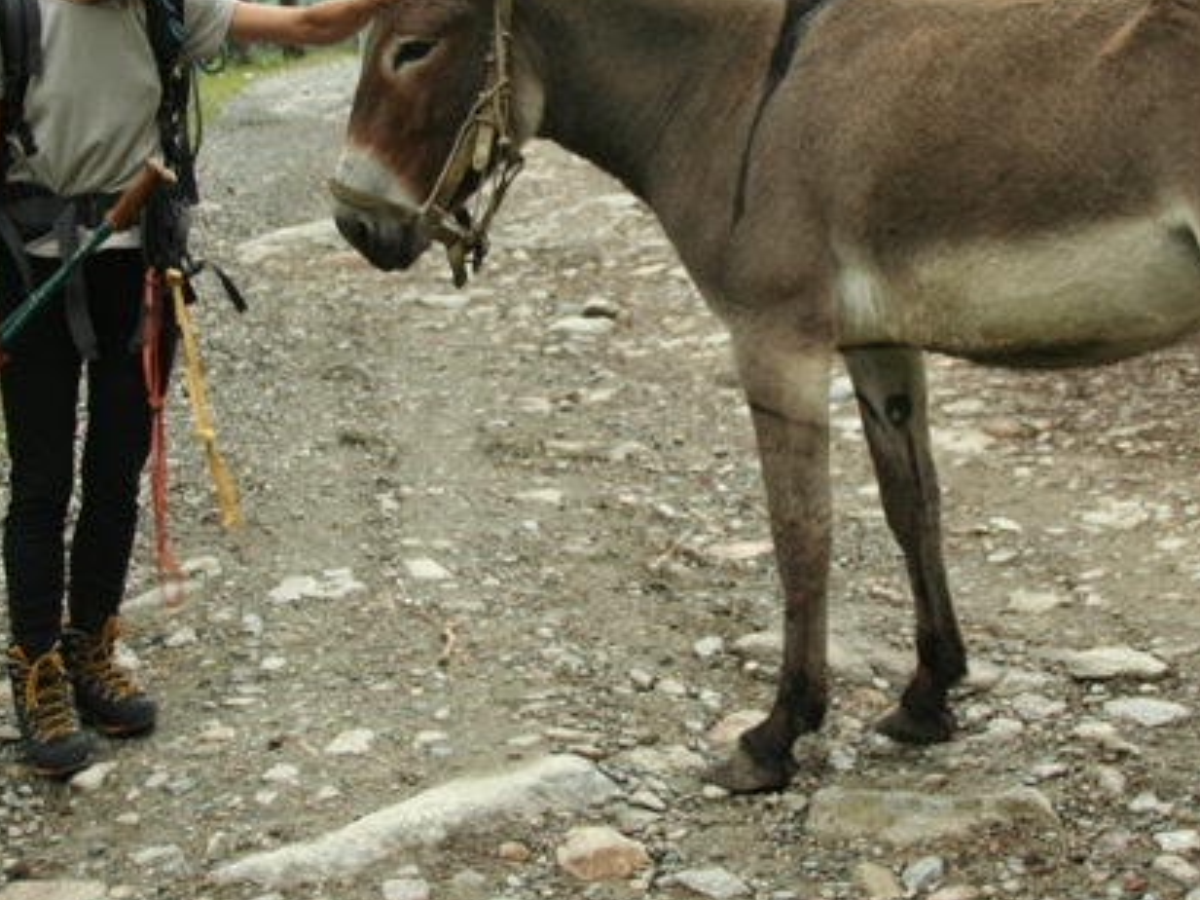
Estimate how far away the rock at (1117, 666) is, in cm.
488.7
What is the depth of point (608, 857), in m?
3.838
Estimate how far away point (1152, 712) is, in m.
4.570
